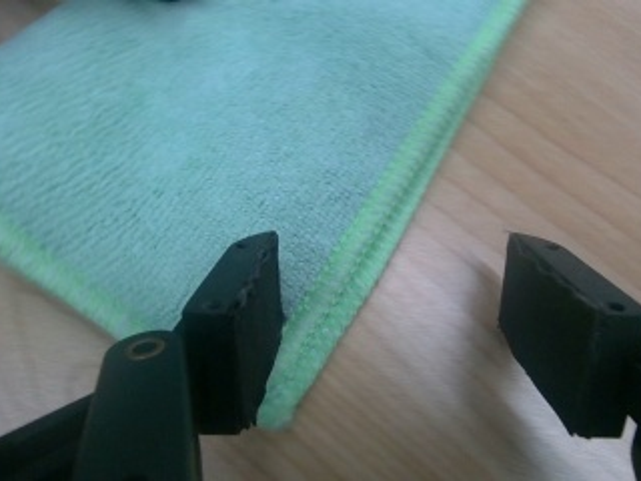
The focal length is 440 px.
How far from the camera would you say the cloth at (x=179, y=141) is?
112 mm
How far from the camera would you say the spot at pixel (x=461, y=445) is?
97 mm
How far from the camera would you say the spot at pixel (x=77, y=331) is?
112 mm
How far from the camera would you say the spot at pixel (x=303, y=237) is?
100 mm
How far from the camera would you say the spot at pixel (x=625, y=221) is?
111 mm
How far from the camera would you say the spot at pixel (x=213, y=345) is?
66 mm
